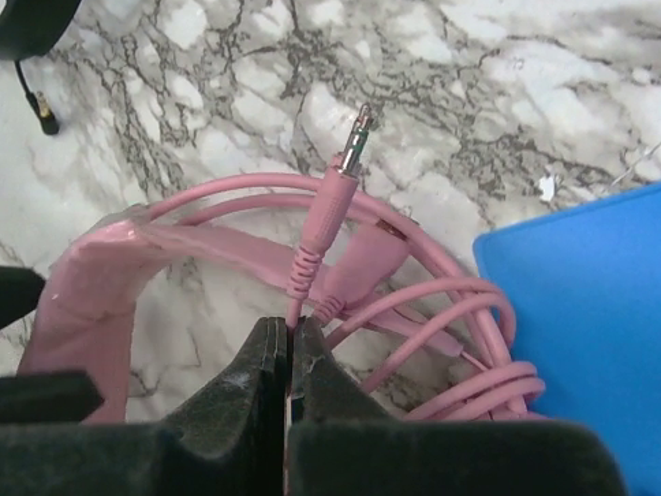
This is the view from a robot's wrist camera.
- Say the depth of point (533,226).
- 18.9 cm.
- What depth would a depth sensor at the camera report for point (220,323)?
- 23.3 cm.
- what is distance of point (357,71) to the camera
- 21.6 cm.
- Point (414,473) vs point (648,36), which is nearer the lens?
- Point (414,473).
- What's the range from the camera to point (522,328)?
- 18.8 cm.
